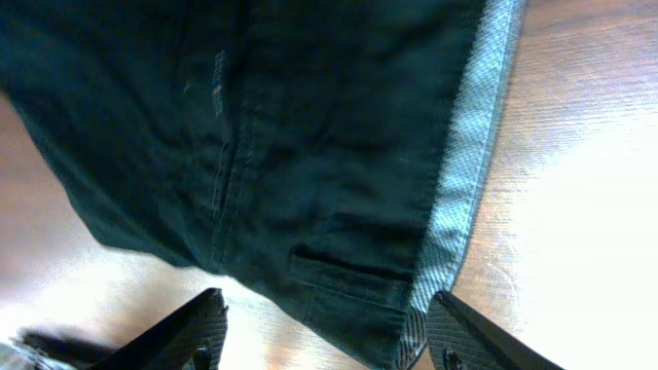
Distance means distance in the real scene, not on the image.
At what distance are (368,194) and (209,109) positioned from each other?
0.104 meters

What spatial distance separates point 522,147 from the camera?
15.6 cm

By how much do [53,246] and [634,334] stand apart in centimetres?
50.8

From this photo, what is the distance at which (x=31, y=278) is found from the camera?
0.433m

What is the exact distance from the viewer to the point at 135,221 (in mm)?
228

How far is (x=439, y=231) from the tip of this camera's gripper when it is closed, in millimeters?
78

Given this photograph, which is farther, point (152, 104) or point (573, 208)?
point (152, 104)

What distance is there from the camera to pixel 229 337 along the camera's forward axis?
32.8cm

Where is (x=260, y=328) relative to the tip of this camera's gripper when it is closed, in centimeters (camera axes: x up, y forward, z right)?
(-9.6, 20.6, -5.9)

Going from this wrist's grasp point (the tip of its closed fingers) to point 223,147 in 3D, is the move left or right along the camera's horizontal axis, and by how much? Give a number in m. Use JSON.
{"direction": "left", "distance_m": 0.059}

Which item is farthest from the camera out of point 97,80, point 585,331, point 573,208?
point 97,80

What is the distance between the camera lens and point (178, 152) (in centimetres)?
21.1

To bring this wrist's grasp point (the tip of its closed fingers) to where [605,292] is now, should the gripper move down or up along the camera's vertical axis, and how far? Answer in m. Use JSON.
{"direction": "down", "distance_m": 0.022}

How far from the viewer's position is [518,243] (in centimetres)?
17.8

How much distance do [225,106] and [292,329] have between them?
0.197 meters

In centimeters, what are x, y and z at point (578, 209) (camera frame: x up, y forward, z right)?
(-1.2, 16.0, 12.2)

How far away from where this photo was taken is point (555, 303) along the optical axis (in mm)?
187

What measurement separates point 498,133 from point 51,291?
0.544m

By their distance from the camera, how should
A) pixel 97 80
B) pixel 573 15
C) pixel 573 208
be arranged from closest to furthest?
pixel 573 15, pixel 573 208, pixel 97 80

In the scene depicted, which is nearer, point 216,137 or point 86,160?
point 216,137

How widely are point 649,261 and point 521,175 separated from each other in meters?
0.073

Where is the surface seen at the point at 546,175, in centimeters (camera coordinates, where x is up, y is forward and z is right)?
(0.4, 15.7, 10.5)

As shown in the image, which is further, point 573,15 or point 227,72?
point 227,72

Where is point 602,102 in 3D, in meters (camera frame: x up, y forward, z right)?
(0.034, 0.137, 0.115)

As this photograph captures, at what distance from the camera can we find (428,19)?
139 millimetres

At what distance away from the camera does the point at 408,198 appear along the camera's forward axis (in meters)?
0.154

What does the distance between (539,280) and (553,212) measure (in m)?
0.044
